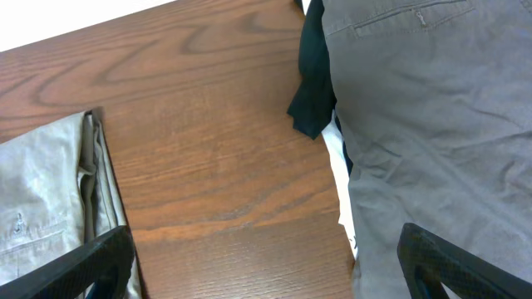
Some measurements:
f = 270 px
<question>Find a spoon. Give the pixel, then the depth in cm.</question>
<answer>I don't see any spoon in this image.</answer>
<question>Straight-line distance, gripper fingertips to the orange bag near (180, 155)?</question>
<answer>There isn't an orange bag in this view.</answer>
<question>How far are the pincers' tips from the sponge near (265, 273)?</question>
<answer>There isn't a sponge in this view.</answer>
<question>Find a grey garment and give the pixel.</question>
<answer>(432, 124)</answer>
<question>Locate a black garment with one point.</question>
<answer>(312, 83)</answer>
